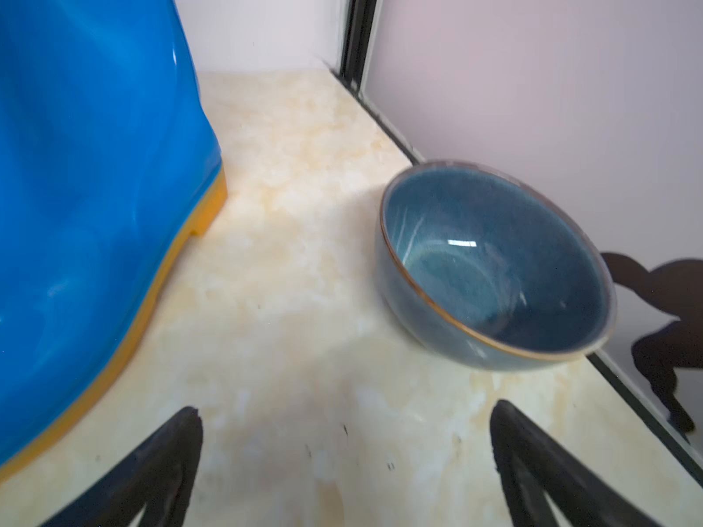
the point at (628, 136) camera range ... 0.230 meters
the point at (515, 140)/the point at (436, 250) farther from lens ... the point at (515, 140)
the point at (128, 375) camera distance ... 0.163 meters
closer one (the point at (104, 464), the point at (325, 37)) ... the point at (104, 464)
distance the point at (628, 136) to the point at (436, 250) ... 0.166 meters
distance from camera to the point at (519, 46) ... 0.279 meters
